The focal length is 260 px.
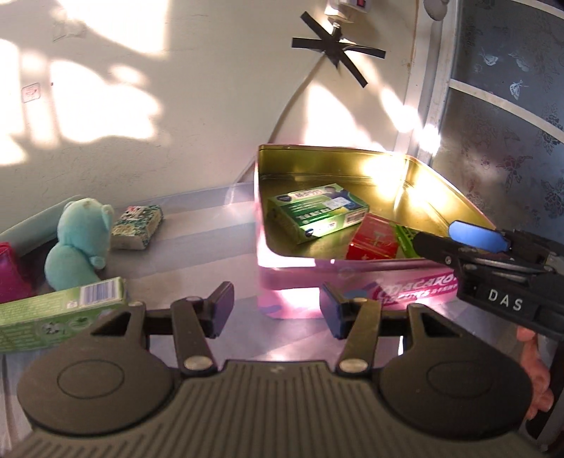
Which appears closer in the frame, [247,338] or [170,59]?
[247,338]

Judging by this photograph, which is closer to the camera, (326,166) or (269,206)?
(269,206)

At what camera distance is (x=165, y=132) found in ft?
1.156

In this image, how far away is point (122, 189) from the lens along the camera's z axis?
0.365m

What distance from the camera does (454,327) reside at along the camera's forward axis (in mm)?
71

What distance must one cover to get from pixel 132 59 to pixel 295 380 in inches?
15.49

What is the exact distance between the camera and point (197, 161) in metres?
0.406

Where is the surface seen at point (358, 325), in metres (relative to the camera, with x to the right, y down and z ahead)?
(0.028, 0.034, 0.082)

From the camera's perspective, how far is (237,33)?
311mm

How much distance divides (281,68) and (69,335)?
0.454 m

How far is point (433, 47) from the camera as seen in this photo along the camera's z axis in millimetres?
423

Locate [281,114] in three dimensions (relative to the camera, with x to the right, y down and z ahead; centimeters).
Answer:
(0.9, -19.3, 42.4)

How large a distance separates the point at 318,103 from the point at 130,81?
0.324 meters

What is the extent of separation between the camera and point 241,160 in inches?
17.41

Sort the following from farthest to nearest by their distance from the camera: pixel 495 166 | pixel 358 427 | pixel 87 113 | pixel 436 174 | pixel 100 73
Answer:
pixel 495 166
pixel 436 174
pixel 87 113
pixel 100 73
pixel 358 427

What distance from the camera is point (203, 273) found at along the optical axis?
265 mm

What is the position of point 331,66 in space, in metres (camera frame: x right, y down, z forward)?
(0.103, -0.293, 0.411)

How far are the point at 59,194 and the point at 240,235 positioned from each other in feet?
1.001

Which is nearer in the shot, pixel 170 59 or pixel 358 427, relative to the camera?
pixel 358 427

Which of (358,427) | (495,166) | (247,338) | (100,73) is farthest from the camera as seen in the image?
(495,166)

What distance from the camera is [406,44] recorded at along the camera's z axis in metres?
0.447

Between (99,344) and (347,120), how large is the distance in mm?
545
